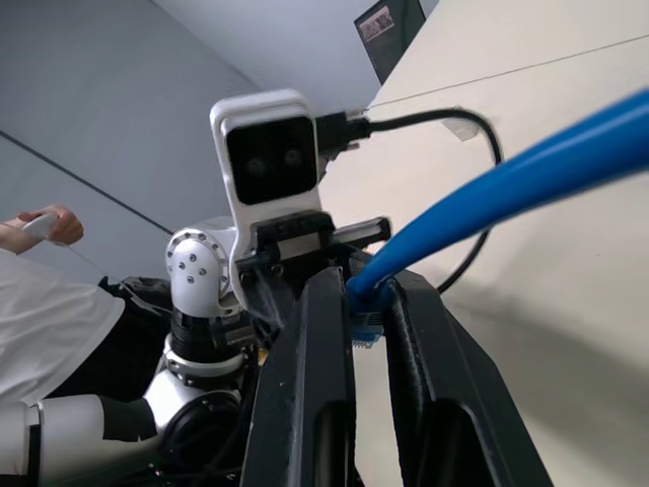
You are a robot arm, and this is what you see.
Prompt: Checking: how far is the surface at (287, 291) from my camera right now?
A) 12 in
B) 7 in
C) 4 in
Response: B

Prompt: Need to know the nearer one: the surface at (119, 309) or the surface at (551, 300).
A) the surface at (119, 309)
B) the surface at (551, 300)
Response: B

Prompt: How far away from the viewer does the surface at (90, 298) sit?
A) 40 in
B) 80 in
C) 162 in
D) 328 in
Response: A

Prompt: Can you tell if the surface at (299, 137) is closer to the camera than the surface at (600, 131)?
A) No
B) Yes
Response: A

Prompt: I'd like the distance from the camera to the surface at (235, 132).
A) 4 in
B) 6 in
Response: B

